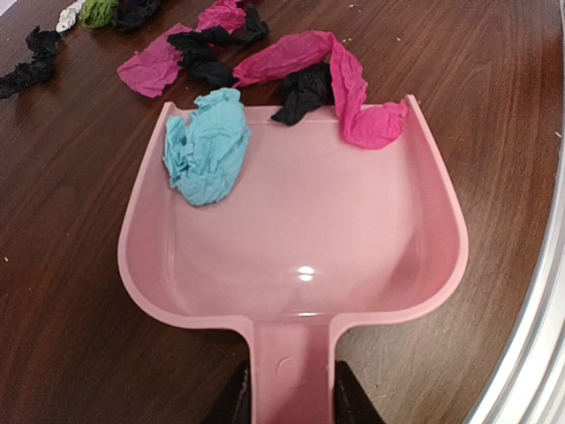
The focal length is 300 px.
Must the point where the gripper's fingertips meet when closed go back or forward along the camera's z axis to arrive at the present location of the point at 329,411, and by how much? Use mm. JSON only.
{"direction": "back", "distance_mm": 28}

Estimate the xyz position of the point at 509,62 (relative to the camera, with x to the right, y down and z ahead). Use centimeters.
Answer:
(19.1, -13.8, 18.4)

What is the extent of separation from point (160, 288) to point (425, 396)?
138 mm

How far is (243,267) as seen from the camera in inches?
5.22

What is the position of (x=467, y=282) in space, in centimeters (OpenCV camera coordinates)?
(9.5, 3.3, 13.8)

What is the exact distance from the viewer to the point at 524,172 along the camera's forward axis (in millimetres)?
156

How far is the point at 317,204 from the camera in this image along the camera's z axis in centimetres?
14.1

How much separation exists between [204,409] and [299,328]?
0.080m

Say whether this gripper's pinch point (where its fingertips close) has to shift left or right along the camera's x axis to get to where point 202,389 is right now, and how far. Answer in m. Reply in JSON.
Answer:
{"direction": "left", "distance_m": 0.043}

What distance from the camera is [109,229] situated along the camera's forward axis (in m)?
0.144

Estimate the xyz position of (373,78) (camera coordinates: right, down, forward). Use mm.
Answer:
(54, -92, 171)

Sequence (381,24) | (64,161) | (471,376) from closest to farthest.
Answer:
(471,376), (64,161), (381,24)

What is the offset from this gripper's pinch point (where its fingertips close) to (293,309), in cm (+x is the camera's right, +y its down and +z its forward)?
(0.1, -1.5, 3.2)

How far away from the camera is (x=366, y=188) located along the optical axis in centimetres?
14.4

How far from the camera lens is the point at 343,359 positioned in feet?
0.423

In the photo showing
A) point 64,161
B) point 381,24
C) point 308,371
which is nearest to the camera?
point 308,371

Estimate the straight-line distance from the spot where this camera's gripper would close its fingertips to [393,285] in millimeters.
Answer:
60

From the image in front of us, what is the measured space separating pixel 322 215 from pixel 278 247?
26 mm

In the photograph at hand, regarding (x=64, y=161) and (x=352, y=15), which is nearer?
(x=64, y=161)

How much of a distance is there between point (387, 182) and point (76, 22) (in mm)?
322

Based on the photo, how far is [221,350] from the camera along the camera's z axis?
13.0 cm

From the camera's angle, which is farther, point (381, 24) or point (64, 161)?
point (381, 24)

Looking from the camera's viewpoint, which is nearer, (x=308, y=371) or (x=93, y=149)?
(x=308, y=371)

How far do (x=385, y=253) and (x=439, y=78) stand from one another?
136 millimetres

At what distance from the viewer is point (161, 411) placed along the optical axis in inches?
4.73

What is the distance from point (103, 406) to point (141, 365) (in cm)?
3.9

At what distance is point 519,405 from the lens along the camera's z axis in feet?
0.383
